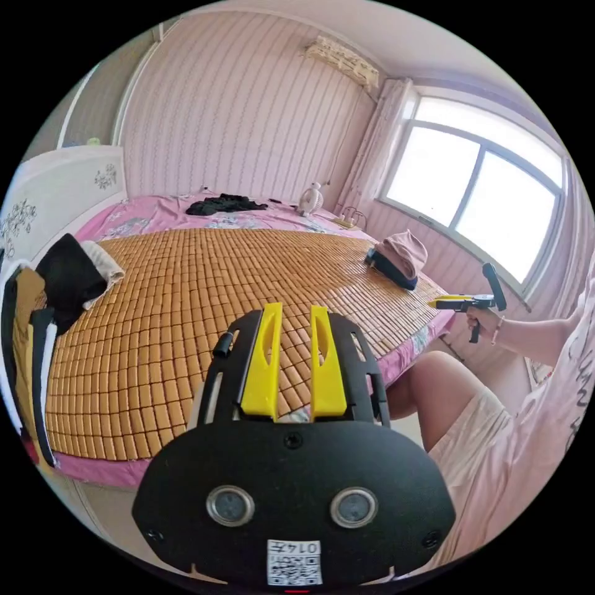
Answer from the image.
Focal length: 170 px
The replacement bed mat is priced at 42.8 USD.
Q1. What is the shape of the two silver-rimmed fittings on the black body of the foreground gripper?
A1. Round

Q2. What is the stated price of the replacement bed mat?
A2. 42.8 USD

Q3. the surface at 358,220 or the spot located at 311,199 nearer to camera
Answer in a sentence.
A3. Of the surface at 358,220 and the spot located at 311,199, the one in front from the camera's view is the spot located at 311,199.

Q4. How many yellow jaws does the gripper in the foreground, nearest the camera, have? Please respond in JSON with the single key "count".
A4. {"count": 2}

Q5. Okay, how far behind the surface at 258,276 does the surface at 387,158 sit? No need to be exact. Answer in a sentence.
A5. The camera's distance to the surface at 387,158 is greater than its distance to the surface at 258,276 by 1.2 m.

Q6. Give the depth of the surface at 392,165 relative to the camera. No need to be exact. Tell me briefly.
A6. The surface at 392,165 sits 2.0 m from the camera.

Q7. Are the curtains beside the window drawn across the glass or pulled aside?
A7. The curtains are pulled aside, leaving the glass uncovered.

